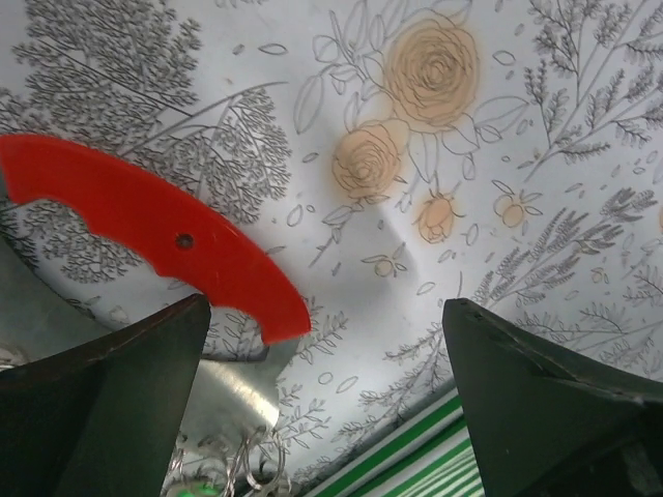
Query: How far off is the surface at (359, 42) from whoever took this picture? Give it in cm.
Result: approximately 13.8 cm
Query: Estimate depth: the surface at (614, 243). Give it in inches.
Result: approximately 7.9 in
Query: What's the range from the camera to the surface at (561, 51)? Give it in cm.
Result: approximately 16.0 cm
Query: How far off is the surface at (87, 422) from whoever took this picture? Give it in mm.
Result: approximately 76 mm
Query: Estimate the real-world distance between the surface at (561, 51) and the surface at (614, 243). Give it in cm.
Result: approximately 10.0 cm
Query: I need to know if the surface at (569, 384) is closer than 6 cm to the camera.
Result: no
